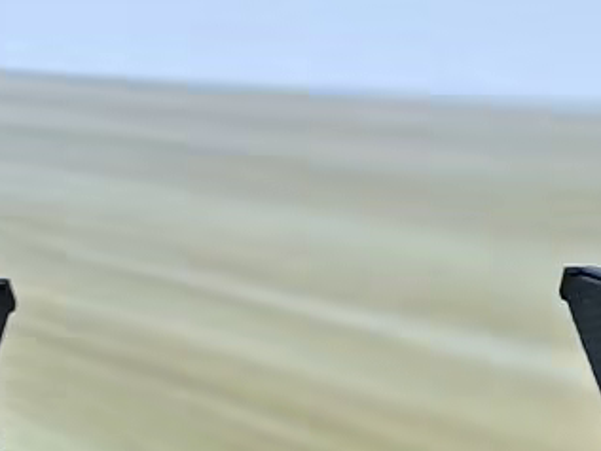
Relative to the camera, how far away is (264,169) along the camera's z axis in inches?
18.70

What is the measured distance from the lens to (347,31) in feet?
1.872

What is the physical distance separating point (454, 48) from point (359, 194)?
213 mm

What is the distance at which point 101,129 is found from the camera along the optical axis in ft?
1.945

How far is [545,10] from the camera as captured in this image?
49.3 cm

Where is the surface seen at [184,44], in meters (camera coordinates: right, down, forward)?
(-0.131, -0.206, 0.654)

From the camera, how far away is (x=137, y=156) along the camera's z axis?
0.523 meters

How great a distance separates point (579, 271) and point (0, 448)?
0.251 m

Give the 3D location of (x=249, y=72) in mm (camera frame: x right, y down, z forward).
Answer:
(-57, -170, 639)

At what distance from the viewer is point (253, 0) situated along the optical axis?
59.5cm

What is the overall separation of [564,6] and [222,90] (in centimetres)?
36.6

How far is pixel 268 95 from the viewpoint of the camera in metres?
0.637

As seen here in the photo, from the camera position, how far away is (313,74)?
2.000 ft

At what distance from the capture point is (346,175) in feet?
1.473

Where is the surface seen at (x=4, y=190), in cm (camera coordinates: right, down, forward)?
(-24.0, -2.9, 47.3)
